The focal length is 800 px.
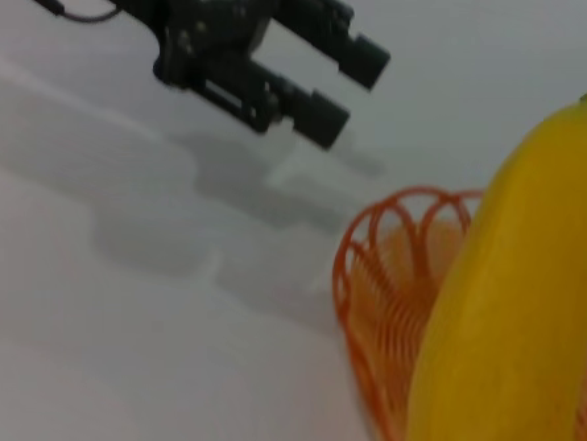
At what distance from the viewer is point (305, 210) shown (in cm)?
40.2

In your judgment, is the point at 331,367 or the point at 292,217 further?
the point at 292,217

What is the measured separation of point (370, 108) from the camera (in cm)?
46.9

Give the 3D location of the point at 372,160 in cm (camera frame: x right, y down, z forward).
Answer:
(4.3, -3.3, 43.6)

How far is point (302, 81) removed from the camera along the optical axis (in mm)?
479

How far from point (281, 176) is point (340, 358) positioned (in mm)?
114

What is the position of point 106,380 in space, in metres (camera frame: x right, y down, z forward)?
(-0.074, 0.063, 0.321)

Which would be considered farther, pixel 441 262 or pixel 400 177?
pixel 400 177

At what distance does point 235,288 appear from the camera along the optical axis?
14.23 inches

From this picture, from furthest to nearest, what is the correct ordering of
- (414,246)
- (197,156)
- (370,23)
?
(370,23) → (197,156) → (414,246)

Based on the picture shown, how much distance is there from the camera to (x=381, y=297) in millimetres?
348

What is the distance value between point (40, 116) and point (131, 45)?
0.084m

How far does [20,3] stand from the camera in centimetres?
50.0

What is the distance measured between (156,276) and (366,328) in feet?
0.319

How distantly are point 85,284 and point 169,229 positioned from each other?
49mm

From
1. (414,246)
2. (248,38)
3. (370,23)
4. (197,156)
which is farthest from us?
(370,23)

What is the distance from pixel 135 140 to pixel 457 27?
9.78 inches

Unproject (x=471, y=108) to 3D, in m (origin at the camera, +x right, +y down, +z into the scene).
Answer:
(0.108, -0.067, 0.480)

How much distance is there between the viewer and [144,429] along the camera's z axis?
30.9 centimetres

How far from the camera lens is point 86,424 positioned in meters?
0.307

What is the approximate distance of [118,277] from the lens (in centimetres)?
35.7

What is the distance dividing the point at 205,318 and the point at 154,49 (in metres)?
0.204
